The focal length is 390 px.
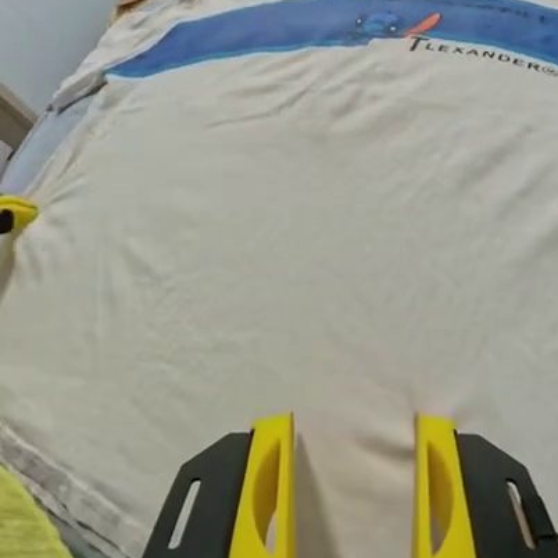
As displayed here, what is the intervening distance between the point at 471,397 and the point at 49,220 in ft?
1.45

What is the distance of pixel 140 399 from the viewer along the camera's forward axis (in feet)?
0.80

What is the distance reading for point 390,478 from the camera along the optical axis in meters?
0.17

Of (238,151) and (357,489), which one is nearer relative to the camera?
(357,489)

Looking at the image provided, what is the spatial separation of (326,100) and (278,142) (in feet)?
0.19

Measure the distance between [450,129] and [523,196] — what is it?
0.261 ft

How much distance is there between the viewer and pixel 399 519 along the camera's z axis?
0.505 ft

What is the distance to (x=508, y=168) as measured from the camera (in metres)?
0.24

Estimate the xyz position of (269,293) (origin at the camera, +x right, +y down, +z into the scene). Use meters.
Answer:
(-0.006, 0.009, 0.247)

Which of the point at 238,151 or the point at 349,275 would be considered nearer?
the point at 349,275

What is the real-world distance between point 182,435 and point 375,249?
16.2cm

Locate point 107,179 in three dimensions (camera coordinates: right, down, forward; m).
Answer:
(-0.173, -0.110, 0.395)

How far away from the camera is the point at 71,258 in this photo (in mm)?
354

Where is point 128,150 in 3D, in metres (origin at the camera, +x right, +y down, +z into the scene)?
(-0.157, -0.142, 0.407)

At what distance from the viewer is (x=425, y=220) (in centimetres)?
23.7

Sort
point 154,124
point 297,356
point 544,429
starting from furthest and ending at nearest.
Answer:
point 154,124, point 297,356, point 544,429

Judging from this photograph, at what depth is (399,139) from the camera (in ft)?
0.92

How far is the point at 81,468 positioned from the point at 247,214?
8.38 inches

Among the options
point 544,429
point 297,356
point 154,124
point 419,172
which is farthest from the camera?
point 154,124

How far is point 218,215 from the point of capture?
0.984 feet

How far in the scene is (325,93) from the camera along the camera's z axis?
339 mm

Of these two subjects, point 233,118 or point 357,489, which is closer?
point 357,489

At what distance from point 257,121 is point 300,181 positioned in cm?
9.7
